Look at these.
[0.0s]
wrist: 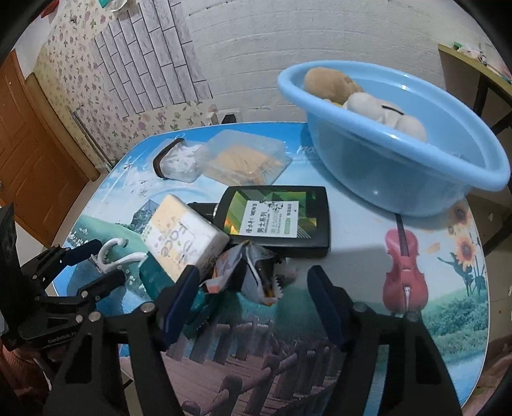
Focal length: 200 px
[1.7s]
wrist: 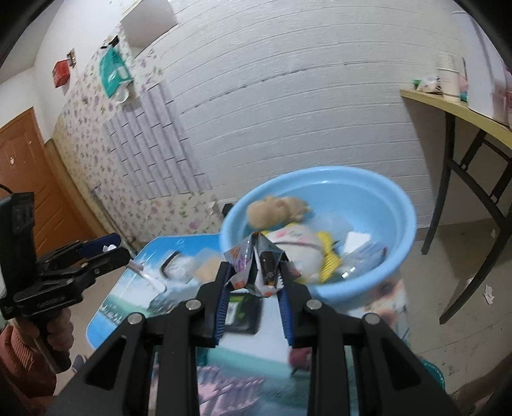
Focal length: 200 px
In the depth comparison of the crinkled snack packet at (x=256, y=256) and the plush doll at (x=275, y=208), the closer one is the crinkled snack packet.
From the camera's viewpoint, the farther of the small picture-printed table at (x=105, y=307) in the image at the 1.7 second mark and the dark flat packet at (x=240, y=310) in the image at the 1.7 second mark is the small picture-printed table.
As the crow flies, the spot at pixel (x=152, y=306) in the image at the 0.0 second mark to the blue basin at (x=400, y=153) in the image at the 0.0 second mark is 5.2 inches.
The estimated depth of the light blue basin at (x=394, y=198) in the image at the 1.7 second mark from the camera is 8.4 inches.
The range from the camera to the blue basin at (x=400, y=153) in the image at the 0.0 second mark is 2.8 inches.
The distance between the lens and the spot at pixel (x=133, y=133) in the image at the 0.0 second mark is 39.3 inches.
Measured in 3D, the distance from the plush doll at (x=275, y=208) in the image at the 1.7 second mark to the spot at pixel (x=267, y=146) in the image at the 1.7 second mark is 20.6 inches.
